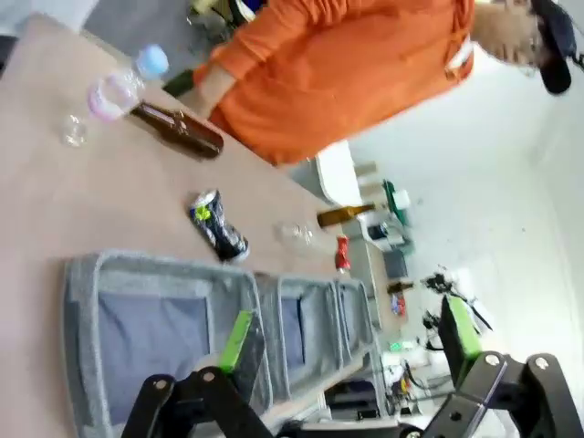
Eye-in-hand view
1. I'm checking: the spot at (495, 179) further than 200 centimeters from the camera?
Yep.
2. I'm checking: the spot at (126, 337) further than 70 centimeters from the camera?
Nope.
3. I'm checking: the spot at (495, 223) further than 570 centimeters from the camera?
Nope.
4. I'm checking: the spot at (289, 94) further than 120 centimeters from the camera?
Nope.
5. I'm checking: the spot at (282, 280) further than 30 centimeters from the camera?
Yep.
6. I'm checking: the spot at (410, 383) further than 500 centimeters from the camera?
Nope.
